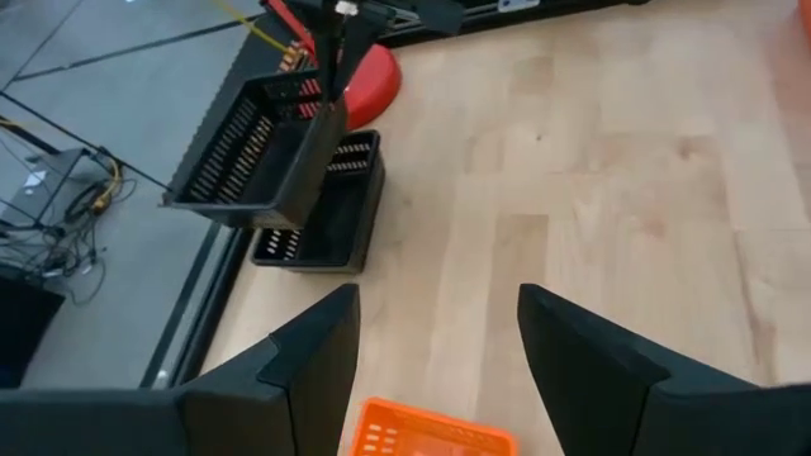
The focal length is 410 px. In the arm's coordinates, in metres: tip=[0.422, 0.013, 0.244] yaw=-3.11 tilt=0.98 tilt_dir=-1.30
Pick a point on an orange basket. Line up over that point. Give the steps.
Orange basket: at (431, 435)
Spot straight below the gripper: (538, 433)
Gap right in the image ~ -0.082 m
Gap up in the image ~ 0.003 m
Image right, in the arm's axes = (cos(yaw), sin(yaw)) = (cos(-3.11), sin(-3.11)) = (-1.000, -0.032)
Image up, in the arm's axes = (-sin(yaw), cos(yaw)) = (0.032, -1.000)
Move = gap right * image right + gap up * image up = -0.082 * (-1.000, -0.032) + 0.003 * (0.032, -1.000) = (0.082, 0.000) m
New position = tip + move = (0.422, 0.013) + (0.082, 0.000) = (0.504, 0.013) m
Distance to move = sqrt(0.082**2 + 0.000**2) = 0.082 m
Lined up before moving (within 0.02 m)? 0.082 >= 0.02, so no
